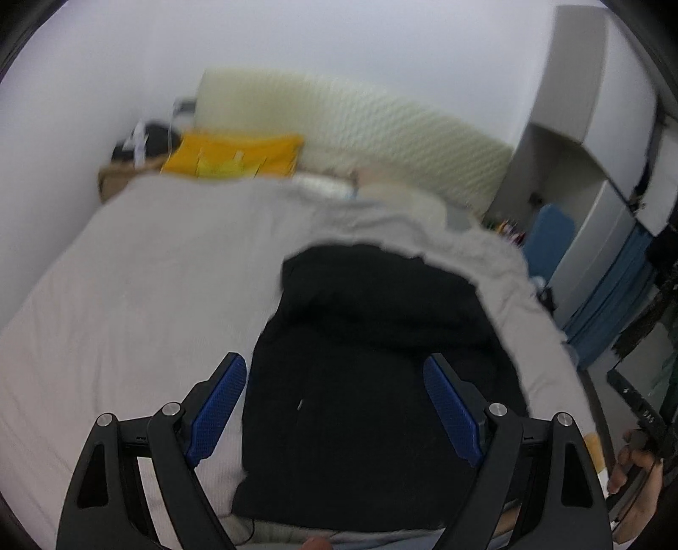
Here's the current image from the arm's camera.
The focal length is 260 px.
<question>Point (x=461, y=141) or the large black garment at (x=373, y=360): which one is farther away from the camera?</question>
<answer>point (x=461, y=141)</answer>
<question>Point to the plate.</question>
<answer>Not found.</answer>
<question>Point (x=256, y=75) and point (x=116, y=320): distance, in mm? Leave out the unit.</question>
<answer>1231</answer>
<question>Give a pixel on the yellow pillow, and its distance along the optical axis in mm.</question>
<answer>(x=233, y=154), 1043 mm</answer>
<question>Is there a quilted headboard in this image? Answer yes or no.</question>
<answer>Yes.</answer>
